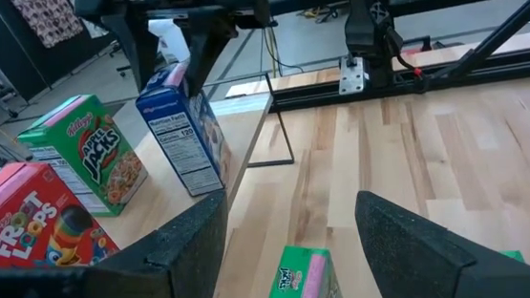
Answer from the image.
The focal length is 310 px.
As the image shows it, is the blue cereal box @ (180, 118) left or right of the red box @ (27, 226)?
Right

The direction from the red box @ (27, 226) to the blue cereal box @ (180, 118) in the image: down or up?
Up

